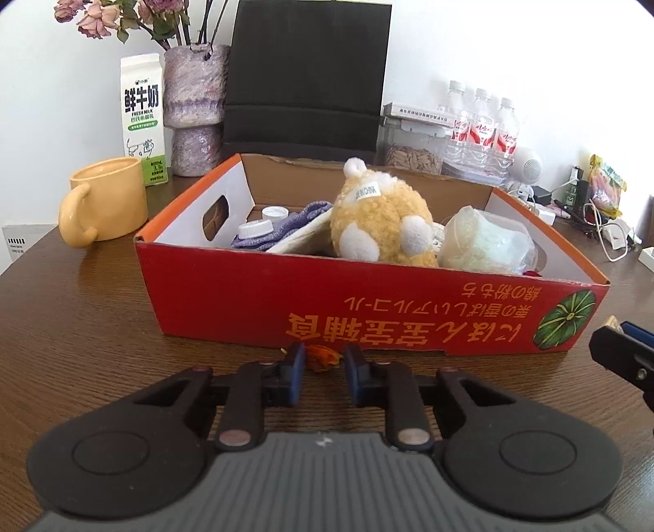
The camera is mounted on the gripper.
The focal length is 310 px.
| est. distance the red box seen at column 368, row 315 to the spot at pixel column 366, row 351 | 3.5cm. |
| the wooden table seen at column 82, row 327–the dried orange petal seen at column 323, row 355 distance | 18.0cm. |
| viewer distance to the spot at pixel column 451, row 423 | 7.5cm. |
